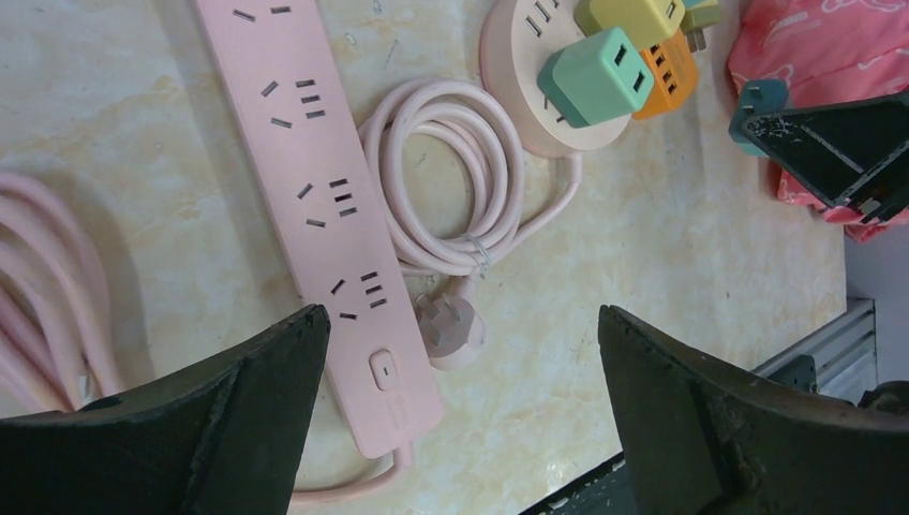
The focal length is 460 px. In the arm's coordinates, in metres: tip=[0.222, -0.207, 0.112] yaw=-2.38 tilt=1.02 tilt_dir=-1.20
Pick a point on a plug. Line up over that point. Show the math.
Plug: pixel (595, 79)
Spot straight below the gripper: (383, 305)
Gap right in the picture ≈ 0.098 m
Gap up in the picture ≈ 0.111 m
Picture right, in the arm's axes = (cos(yaw), sin(yaw)) = (cos(-2.38), sin(-2.38)) = (-0.724, -0.690)
Picture up, in the arm's axes = (-sin(yaw), cos(yaw)) = (0.690, -0.724)
Move = gap right × picture right + gap up × picture up = 0.098 × (-0.724, -0.690) + 0.111 × (0.690, -0.724) = (0.006, -0.148) m
Target = tip + move = (0.222, -0.207) + (0.006, -0.148) = (0.228, -0.355) m
Length of the move = √(0.006² + (-0.148)²) = 0.148 m
Already lined up (within 0.02 m)? 0.148 ≥ 0.02, so no
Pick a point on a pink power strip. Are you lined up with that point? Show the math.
Pink power strip: pixel (269, 42)
Spot straight below the gripper: (383, 305)
Gap right in the picture ≈ -0.051 m
Gap up in the picture ≈ 0.105 m
Picture right, in the arm's axes = (cos(yaw), sin(yaw)) = (cos(-2.38), sin(-2.38)) = (-0.724, -0.690)
Picture up, in the arm's axes = (-sin(yaw), cos(yaw)) = (0.690, -0.724)
Move = gap right × picture right + gap up × picture up = -0.051 × (-0.724, -0.690) + 0.105 × (0.690, -0.724) = (0.109, -0.041) m
Target = tip + move = (0.222, -0.207) + (0.109, -0.041) = (0.331, -0.248) m
Length of the move = √(0.109² + (-0.041)²) = 0.116 m
Lined up (within 0.02 m)? 0.116 ≥ 0.02, so no
